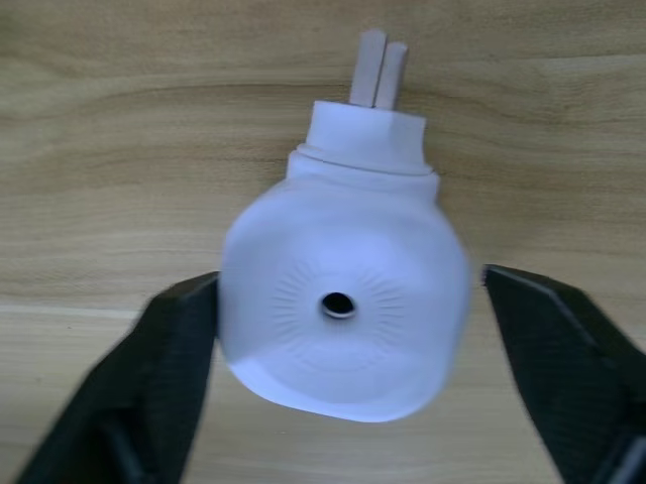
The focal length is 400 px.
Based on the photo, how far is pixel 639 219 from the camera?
0.355 ft

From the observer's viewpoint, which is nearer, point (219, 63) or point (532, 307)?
point (532, 307)

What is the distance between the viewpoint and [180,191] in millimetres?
119

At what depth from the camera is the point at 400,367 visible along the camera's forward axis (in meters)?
0.088

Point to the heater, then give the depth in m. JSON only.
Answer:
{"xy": [343, 304], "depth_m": 0.089}

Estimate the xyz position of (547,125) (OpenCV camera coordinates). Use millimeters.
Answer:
(59, -31, 103)

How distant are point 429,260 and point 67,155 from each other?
0.111 metres

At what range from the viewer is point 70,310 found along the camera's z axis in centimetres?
13.8

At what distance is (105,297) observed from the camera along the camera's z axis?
13.5 centimetres

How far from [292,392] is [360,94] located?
0.228 ft

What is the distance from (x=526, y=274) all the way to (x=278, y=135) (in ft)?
0.239

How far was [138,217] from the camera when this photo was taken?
12.3 centimetres

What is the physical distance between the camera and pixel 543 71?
9.9 cm

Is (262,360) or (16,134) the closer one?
(262,360)

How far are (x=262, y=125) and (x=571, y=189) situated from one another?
0.286ft

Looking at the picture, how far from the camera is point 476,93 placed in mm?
101

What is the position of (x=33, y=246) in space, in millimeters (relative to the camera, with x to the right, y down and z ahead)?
(-97, 1, 130)
